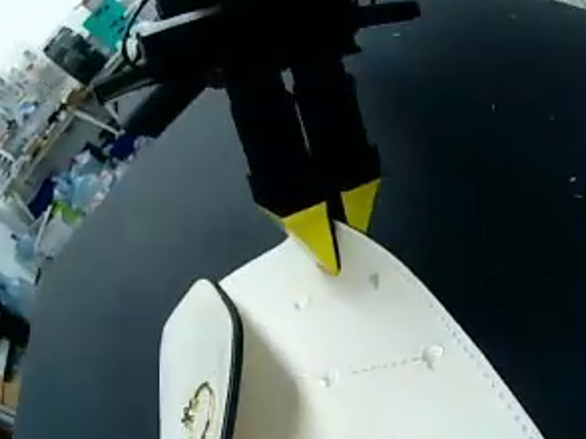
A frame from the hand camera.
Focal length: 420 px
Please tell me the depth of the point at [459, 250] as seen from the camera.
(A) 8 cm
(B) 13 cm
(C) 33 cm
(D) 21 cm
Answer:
(D) 21 cm
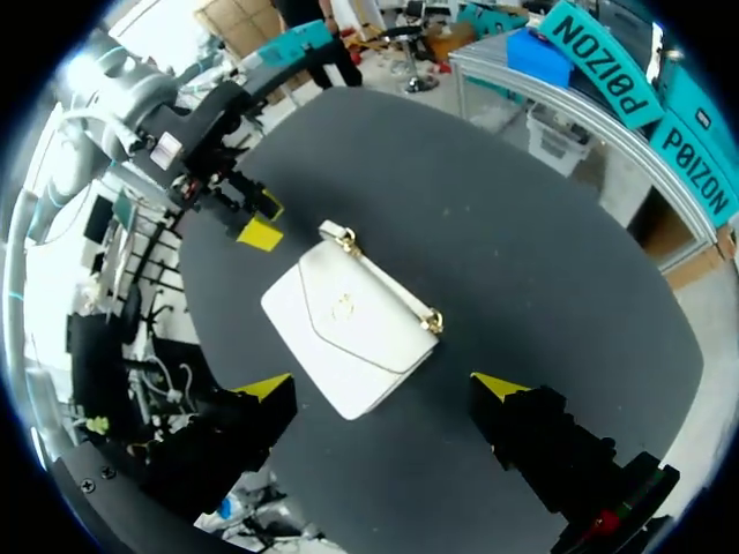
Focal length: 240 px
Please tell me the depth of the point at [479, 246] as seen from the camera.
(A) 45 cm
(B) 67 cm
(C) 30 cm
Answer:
(C) 30 cm
